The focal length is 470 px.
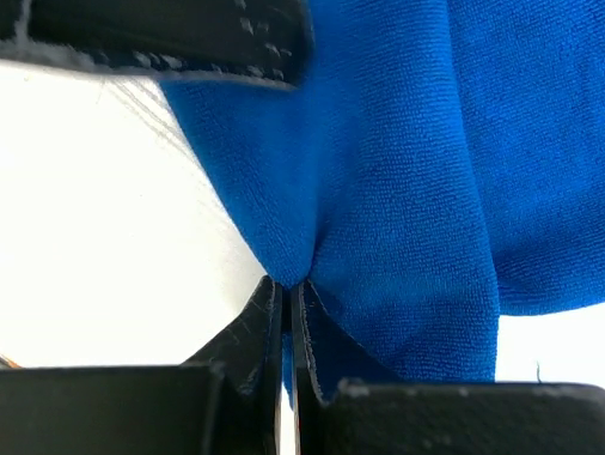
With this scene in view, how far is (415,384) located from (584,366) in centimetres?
18.5

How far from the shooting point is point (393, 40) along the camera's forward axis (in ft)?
0.426

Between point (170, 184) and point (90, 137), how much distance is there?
32mm

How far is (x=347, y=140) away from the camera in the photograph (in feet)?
0.459

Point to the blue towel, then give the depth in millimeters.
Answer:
(402, 116), 133 millimeters

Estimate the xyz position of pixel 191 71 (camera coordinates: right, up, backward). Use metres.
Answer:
(-0.022, 0.031, -0.093)

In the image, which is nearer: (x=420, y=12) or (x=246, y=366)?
(x=246, y=366)

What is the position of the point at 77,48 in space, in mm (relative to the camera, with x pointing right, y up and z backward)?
(-33, 26, -67)

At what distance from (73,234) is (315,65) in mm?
109

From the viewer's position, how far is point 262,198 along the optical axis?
0.137 m

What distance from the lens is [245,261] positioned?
0.175m

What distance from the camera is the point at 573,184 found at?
14.4 cm

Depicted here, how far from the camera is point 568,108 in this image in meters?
0.141

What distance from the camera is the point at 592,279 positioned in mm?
142

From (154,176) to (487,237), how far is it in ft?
0.369

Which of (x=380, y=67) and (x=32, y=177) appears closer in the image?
(x=380, y=67)

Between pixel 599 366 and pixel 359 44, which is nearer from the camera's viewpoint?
pixel 359 44

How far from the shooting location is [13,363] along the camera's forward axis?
0.195 m
